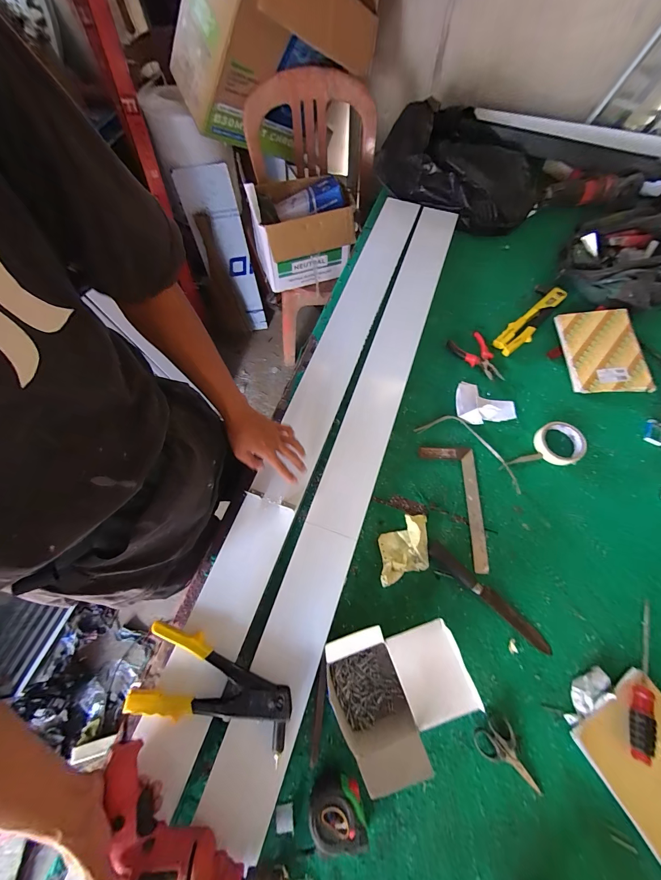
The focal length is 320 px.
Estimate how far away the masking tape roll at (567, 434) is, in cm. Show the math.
Edge pixels: (532, 443), (587, 443)
Physical size parallel to the image plane ≈ 11.6 cm
Size in the image = 587 − 532 = 55 px
Depth = focal length × physical size ÷ size in the image = 320 × 11.6 ÷ 55 = 67.5 cm
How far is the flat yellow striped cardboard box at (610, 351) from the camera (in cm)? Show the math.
Edge pixels: (554, 318), (655, 389)
Physical size parallel to the image plane ≈ 29.0 cm
Size in the image = √((655 − 554)² + (389 − 318)²) = 123 px
Depth = focal length × physical size ÷ size in the image = 320 × 29.0 ÷ 123 = 75.4 cm
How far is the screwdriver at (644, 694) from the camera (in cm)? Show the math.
Edge pixels: (645, 602), (644, 764)
Physical size parallel to the image plane ≈ 26.1 cm
Size in the image = √((645 − 644)² + (764 − 602)²) = 162 px
Depth = focal length × physical size ÷ size in the image = 320 × 26.1 ÷ 162 = 51.6 cm
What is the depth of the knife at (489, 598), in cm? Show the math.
Edge pixels: (429, 547), (552, 653)
Physical size parallel to the image plane ≈ 29.1 cm
Size in the image = √((552 − 429)² + (653 − 547)²) = 162 px
Depth = focal length × physical size ÷ size in the image = 320 × 29.1 ÷ 162 = 57.5 cm
